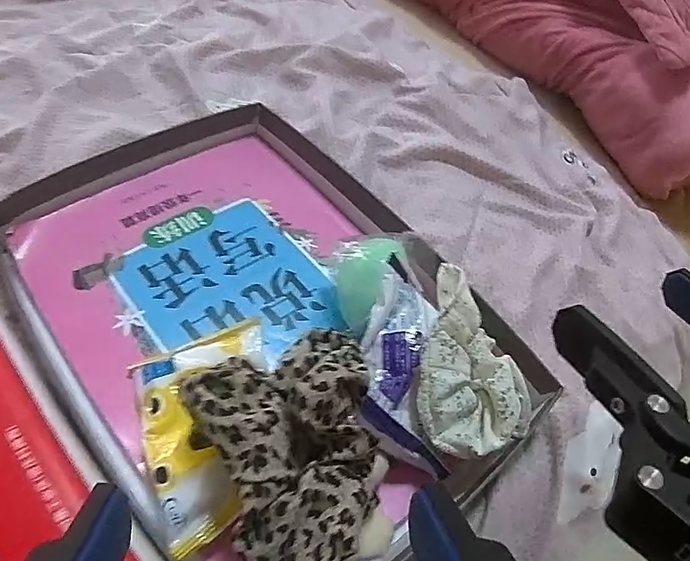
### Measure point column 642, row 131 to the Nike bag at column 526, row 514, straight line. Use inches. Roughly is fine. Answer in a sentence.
I can't see the Nike bag here.

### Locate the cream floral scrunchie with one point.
column 466, row 386

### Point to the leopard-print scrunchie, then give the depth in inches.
column 288, row 447, 8 inches

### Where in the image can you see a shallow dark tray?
column 111, row 162

